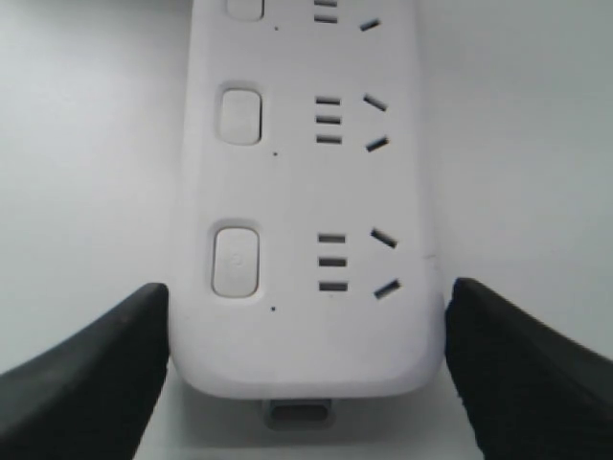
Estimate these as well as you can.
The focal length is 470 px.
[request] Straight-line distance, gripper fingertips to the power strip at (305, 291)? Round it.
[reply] approx 0.01 m
